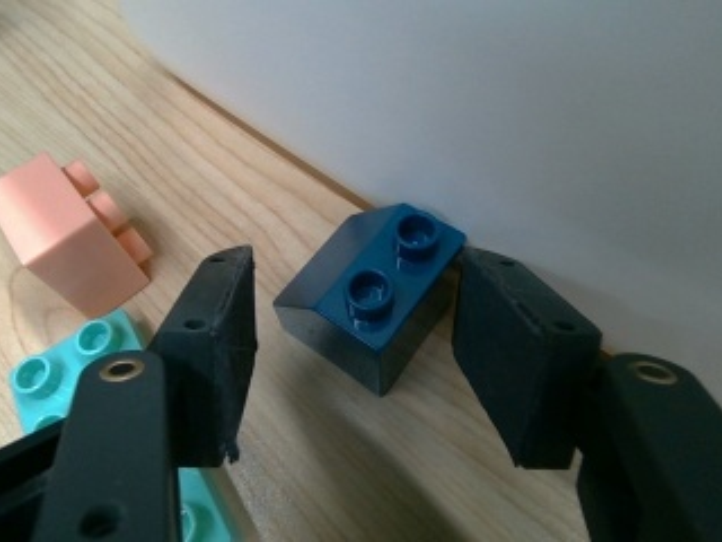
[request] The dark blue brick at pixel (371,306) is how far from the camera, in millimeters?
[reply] Maybe 94 millimeters.
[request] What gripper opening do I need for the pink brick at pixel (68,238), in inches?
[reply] Around 1.0 inches, I'd say.
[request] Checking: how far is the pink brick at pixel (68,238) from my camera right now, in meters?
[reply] The camera is 0.113 meters from the pink brick at pixel (68,238).
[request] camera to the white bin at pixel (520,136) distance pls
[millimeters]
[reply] Roughly 76 millimeters from the viewpoint.
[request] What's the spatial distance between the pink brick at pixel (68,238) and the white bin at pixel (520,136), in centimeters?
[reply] About 9.7 centimeters.
